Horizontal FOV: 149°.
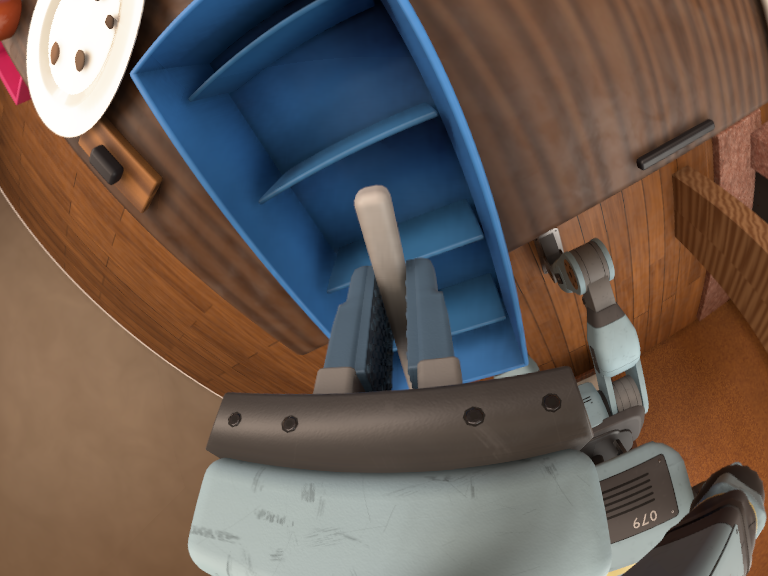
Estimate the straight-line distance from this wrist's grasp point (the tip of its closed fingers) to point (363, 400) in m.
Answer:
0.070

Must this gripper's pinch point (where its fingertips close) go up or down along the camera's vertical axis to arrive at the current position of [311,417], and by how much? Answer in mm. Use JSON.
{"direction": "down", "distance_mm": 28}

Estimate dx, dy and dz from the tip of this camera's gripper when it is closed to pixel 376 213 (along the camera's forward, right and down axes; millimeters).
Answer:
(-39, -9, -27)

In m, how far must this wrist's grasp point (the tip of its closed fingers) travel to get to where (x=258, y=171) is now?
0.156

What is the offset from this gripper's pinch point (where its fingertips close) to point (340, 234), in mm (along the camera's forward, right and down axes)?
(142, -48, -54)

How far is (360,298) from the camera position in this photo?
0.343ft

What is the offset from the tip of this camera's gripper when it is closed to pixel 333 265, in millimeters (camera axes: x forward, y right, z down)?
(143, -54, -25)

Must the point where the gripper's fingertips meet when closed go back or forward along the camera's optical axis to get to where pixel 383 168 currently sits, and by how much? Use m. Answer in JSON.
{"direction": "forward", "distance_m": 0.099}

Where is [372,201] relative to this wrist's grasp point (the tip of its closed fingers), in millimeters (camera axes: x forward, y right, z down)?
(-41, -10, -31)

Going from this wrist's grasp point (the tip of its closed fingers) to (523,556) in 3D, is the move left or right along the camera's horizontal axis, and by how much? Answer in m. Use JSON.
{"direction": "right", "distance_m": 0.017}

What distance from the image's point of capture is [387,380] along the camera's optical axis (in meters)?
0.110

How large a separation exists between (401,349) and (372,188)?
77 millimetres

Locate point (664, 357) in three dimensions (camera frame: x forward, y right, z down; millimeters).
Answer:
(1534, 2223, 551)

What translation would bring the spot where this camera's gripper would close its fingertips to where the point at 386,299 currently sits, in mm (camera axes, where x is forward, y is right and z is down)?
(-14, -6, 1)

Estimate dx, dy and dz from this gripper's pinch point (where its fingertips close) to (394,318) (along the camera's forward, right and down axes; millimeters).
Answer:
(-7, -2, 10)

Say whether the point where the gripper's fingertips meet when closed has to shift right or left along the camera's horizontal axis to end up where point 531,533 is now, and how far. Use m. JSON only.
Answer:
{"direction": "right", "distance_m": 0.019}

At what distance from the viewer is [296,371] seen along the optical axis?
189.5 centimetres

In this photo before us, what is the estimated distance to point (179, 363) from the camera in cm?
201.9
